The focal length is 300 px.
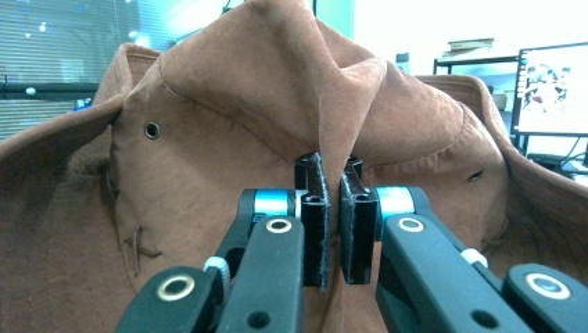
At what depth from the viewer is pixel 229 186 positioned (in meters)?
0.164

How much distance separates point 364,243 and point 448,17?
10.583 feet

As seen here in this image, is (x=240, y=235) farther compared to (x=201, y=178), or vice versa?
(x=201, y=178)

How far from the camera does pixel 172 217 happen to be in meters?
0.167

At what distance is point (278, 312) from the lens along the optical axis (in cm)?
4.9

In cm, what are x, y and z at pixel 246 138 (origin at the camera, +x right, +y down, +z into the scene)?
(-2.6, -1.6, 16.5)

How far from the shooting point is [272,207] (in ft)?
0.286

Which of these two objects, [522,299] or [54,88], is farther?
[54,88]

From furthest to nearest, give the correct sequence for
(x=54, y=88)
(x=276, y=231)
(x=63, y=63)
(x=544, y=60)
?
(x=63, y=63), (x=544, y=60), (x=54, y=88), (x=276, y=231)

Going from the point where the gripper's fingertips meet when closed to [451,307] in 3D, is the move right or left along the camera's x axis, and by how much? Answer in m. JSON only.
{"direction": "right", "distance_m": 0.017}

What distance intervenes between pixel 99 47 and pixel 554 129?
2683mm

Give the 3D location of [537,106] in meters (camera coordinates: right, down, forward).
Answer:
(1.067, -0.266, 1.305)

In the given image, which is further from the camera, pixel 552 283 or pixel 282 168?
pixel 282 168

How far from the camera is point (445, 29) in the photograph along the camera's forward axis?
106.62 inches

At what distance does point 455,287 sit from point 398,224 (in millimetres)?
21

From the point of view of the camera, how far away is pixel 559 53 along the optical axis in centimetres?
123.0

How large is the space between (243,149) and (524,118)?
5.267ft

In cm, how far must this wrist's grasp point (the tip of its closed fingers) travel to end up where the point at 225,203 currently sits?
6.9

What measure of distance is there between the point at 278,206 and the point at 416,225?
0.038 meters

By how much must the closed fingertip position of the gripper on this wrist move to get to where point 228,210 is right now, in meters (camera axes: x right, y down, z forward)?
(-0.044, 0.015, 0.050)

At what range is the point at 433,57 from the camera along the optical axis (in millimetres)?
2845

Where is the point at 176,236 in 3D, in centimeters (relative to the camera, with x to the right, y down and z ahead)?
(-6.4, 3.8, 16.5)

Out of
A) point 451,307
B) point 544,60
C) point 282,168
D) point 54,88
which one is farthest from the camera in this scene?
point 544,60

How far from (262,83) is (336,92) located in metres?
0.043

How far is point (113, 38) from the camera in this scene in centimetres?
212.5

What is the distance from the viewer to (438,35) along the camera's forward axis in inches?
108.71

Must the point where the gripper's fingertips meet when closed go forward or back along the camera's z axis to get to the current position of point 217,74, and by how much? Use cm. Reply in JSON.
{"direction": "forward", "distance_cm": 2.8}
